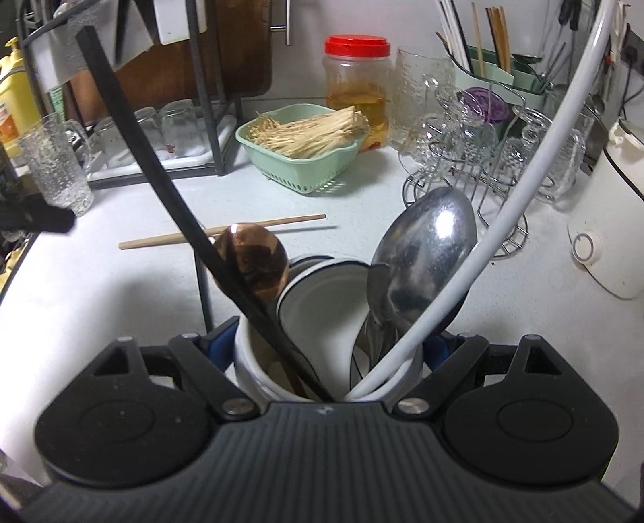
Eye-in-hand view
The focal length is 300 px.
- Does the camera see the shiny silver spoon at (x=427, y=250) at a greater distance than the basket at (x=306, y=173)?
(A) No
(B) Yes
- A
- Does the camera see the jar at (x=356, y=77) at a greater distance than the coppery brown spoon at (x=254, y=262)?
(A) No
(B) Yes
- B
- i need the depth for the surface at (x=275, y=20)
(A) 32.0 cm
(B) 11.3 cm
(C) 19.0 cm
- A
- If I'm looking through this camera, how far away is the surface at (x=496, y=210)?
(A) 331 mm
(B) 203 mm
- A
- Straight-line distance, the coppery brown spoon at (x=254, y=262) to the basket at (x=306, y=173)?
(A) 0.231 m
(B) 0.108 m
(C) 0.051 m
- A
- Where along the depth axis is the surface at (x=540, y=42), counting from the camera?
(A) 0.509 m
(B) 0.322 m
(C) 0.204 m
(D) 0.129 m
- B
